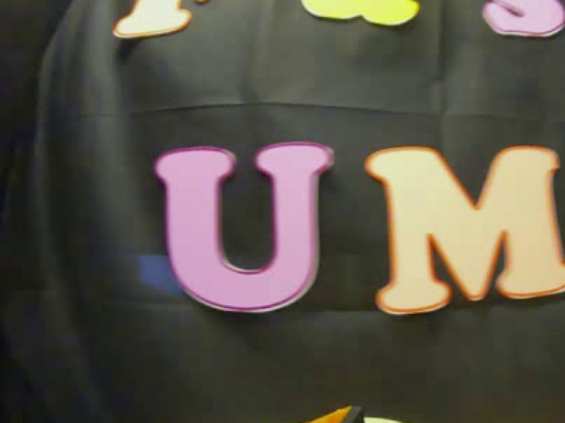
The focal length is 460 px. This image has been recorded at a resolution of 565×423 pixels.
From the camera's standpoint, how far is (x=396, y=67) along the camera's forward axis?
2.316 ft

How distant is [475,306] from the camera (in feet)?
2.09

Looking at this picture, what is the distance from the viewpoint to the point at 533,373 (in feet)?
2.00

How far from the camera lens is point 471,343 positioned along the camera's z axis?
2.070 feet

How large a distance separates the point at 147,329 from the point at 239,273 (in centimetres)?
19.8

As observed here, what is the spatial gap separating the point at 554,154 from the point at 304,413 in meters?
0.65

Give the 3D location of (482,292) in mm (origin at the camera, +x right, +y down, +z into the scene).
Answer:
(304, 146, 634)

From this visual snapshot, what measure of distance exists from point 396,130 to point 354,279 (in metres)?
0.27

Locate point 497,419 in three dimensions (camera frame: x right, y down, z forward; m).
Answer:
(0.322, 0.402, 0.611)

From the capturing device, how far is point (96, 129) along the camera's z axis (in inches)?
29.94

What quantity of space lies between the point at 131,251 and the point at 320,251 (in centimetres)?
31.8

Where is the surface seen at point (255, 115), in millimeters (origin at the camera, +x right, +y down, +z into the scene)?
(-50, -172, 719)

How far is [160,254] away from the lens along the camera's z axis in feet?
2.34

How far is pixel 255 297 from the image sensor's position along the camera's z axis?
676mm

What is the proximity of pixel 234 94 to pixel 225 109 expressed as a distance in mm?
33

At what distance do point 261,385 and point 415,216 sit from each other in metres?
0.39

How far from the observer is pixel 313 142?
0.70 meters

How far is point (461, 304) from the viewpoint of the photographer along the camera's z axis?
2.105ft
